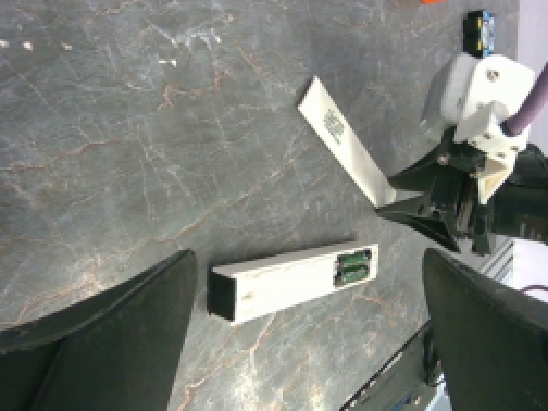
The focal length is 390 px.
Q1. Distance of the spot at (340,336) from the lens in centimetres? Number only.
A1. 33

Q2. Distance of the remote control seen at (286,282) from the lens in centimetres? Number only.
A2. 24

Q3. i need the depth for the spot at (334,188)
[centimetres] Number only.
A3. 30

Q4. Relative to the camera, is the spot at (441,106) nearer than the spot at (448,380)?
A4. Nope

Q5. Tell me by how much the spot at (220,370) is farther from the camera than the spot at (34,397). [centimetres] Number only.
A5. 17

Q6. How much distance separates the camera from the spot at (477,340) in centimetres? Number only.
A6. 9

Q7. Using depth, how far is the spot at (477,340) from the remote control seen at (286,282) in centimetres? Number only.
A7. 15

